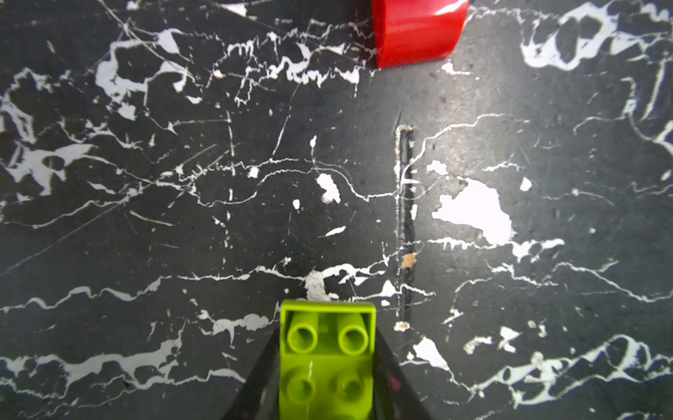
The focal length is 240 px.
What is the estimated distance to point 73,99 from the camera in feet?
0.340

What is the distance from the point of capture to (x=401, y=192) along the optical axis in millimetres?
114

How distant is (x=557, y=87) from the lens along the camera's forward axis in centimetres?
10.9

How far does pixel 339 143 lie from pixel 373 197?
0.029 meters

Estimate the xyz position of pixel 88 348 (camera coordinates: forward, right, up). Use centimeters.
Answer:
(12.1, -12.3, -6.9)

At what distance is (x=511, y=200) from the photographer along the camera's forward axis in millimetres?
116

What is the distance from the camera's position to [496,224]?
4.63 inches

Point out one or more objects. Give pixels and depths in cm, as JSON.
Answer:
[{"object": "lime green brick", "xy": [328, 359], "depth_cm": 7.2}]

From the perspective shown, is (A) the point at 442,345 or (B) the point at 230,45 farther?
(A) the point at 442,345

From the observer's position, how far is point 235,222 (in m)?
0.113

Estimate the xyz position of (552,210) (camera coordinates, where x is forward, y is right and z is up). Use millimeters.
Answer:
(117, 112, -2)

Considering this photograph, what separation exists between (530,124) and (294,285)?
0.135m

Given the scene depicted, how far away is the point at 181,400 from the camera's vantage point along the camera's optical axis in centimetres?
12.6

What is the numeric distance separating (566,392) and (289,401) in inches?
6.67

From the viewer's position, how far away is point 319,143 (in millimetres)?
109

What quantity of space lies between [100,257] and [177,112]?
77 mm
